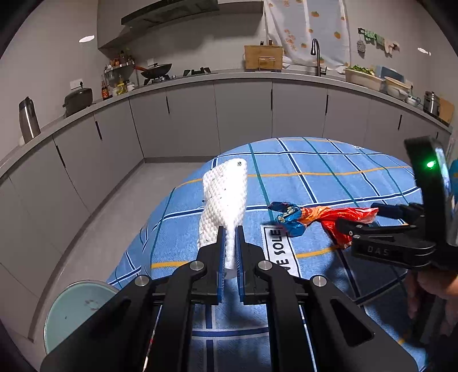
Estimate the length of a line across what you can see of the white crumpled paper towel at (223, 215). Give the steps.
Real span ≈ 3.6 cm
Edge pixels: (202, 213), (243, 217)
Span in the image = sqrt((243 - 202)^2 + (217 - 213)^2) = 41 px
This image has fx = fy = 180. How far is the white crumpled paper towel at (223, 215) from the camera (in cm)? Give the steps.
Depth = focal length * real span / span in the image = 180 * 3.6 / 41 = 15.8 cm
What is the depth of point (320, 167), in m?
0.33
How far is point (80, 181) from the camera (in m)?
0.90
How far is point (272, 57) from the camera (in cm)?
127.7
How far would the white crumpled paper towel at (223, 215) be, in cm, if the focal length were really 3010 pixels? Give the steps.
Depth = focal length * real span / span in the image = 3010 * 3.6 / 41 = 264.3 cm
